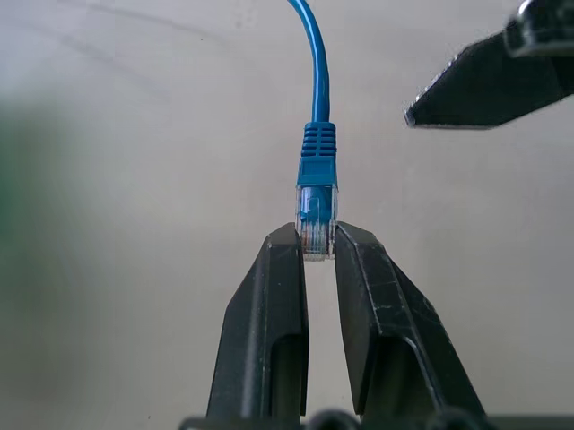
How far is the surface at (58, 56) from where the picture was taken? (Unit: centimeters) 18.7 centimeters.
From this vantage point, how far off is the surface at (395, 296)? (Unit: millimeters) 67 millimeters.
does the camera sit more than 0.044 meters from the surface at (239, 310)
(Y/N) Y.
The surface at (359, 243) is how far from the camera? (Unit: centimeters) 8.4 centimeters.
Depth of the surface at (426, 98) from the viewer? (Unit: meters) 0.111 meters.
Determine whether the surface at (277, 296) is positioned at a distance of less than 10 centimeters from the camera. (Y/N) Y.
